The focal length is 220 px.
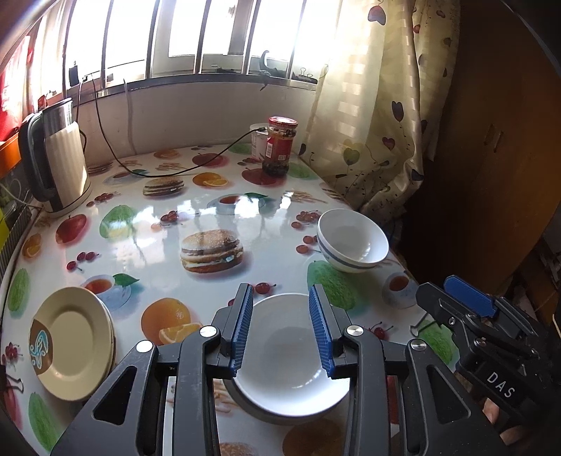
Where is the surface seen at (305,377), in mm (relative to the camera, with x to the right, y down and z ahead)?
(24, 128, 163)

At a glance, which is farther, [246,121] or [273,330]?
[246,121]

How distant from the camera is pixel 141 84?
0.384m

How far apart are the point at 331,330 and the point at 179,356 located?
5.9cm

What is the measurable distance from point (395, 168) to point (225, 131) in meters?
0.555

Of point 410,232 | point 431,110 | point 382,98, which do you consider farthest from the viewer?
point 410,232

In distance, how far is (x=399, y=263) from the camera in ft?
1.160

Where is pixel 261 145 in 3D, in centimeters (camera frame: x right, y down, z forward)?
(-4.3, -22.8, 51.1)

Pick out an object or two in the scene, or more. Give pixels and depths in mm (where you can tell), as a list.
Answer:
- electric kettle (58, 161)
- red-lidded jar (281, 146): 452 mm
- fruit-print table (210, 214): 368 mm
- curtain (372, 116)
- white bowl (288, 354): 176 mm

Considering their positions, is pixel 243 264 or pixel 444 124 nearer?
pixel 243 264

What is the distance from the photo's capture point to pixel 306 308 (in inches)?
7.68

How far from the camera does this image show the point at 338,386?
0.470 feet

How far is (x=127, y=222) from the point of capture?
1.037 feet

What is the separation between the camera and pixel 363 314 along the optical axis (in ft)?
0.888

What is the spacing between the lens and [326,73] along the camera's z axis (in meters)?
0.484

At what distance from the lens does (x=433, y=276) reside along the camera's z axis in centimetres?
80.7

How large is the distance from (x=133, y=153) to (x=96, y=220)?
0.307m
